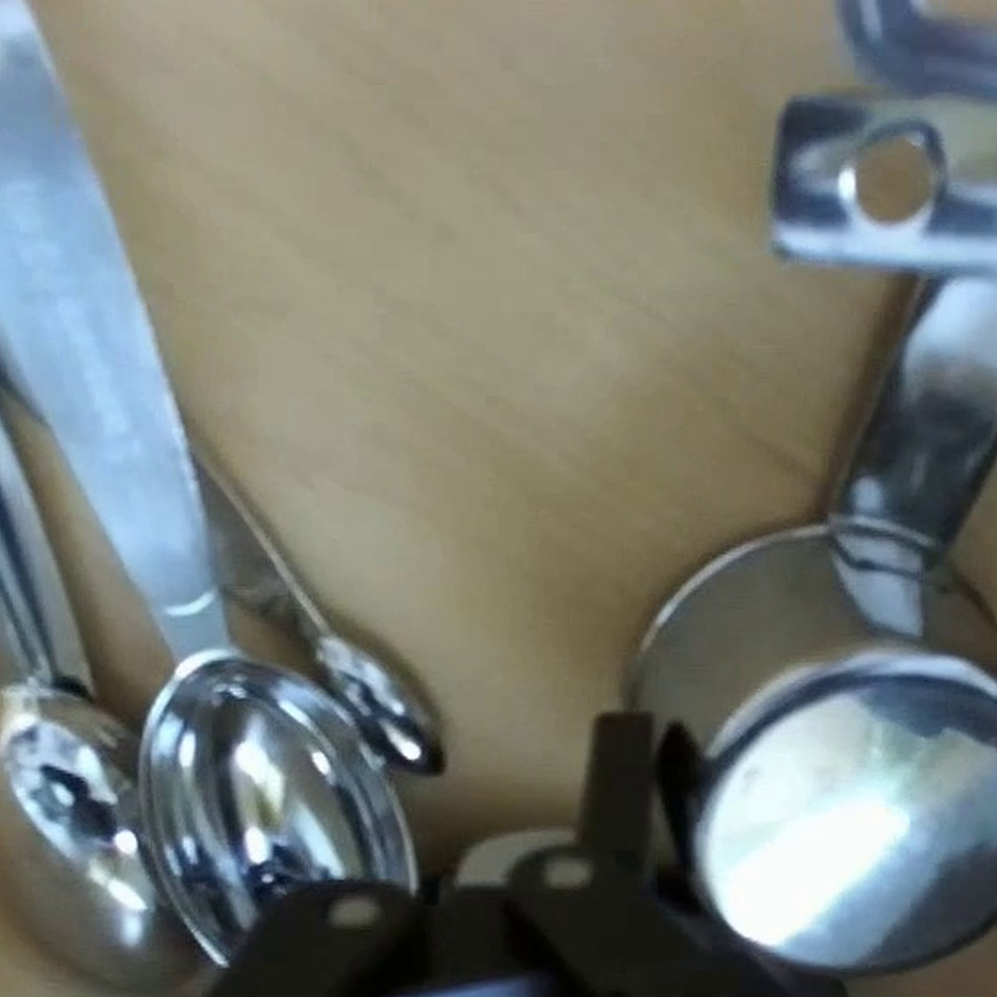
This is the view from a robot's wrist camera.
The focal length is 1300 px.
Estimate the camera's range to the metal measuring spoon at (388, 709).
17.2 centimeters
